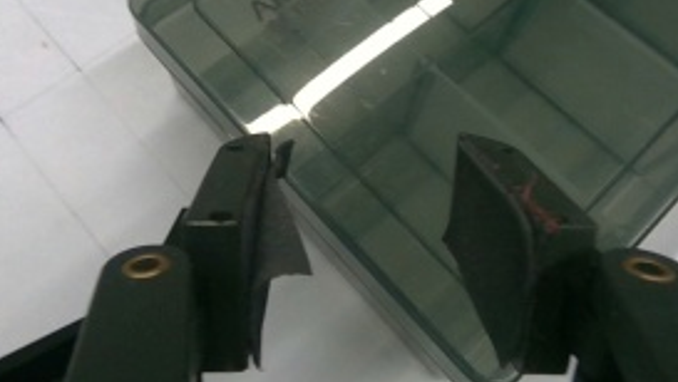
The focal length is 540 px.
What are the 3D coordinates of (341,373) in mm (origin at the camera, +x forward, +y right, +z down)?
(155, 0, 51)

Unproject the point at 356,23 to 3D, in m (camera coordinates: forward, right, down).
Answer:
(0.146, 0.005, -0.046)

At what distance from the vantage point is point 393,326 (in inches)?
6.25

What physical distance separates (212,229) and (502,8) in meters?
0.118

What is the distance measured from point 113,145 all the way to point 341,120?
84mm

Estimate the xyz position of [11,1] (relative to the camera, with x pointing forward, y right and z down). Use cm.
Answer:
(18.9, -12.2, -7.0)

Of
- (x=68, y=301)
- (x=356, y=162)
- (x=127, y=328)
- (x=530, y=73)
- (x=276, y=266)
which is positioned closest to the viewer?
(x=127, y=328)

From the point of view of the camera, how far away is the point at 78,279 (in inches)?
6.20

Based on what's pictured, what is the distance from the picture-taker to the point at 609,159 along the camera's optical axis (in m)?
0.182

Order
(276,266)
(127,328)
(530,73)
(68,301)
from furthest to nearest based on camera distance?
(530,73)
(68,301)
(276,266)
(127,328)

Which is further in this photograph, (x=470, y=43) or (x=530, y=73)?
(x=530, y=73)

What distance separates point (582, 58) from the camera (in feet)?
0.543

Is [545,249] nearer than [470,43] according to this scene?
Yes

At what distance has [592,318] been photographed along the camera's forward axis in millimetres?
66

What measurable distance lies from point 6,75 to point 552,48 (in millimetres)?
183

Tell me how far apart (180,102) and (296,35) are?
5.9cm

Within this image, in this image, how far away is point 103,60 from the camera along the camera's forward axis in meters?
0.183

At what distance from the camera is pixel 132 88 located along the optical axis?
180 mm

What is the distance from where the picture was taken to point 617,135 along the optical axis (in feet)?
0.576

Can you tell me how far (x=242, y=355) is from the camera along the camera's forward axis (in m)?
0.077

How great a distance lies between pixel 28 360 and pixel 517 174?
0.225ft

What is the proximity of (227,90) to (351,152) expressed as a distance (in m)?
0.035

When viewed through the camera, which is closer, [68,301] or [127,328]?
[127,328]
